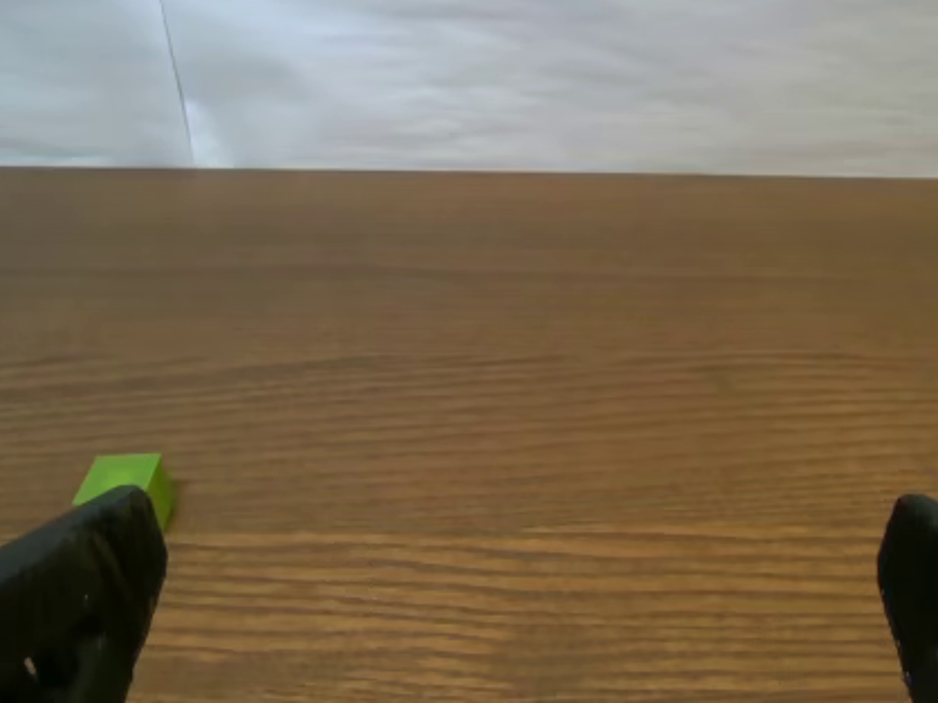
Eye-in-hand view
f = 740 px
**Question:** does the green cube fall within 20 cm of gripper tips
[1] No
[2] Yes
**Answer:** 1

